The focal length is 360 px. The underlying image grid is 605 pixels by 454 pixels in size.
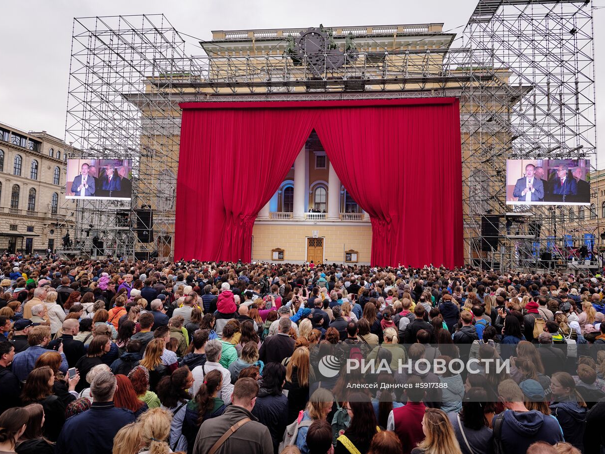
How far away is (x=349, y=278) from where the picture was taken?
10.6m

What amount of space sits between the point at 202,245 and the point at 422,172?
1498 centimetres

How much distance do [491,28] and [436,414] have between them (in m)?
25.1

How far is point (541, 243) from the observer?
1969 centimetres

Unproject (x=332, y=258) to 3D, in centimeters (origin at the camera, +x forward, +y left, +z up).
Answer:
(2525, -212, -216)

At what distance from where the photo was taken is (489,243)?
19501 millimetres

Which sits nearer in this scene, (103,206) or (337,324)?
(337,324)

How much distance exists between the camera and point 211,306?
7.50m

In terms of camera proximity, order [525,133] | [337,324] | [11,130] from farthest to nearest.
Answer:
[11,130] → [525,133] → [337,324]

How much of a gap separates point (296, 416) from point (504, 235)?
1916 cm

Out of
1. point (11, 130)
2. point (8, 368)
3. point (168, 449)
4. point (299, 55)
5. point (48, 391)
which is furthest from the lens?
point (11, 130)

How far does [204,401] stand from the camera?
3026mm

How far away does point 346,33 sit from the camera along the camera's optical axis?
32.4m

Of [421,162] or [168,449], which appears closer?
[168,449]

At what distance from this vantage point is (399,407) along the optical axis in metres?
3.29

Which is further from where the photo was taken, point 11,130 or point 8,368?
point 11,130

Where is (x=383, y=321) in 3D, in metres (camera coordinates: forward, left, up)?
(5.70, -1.28, -1.48)

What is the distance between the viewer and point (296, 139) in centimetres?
2418

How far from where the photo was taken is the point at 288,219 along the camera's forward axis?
25992mm

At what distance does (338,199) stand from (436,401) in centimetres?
2353

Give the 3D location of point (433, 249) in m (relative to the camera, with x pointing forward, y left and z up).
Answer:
(22.03, -7.99, -1.38)

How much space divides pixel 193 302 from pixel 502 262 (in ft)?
57.9

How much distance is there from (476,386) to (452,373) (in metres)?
0.92
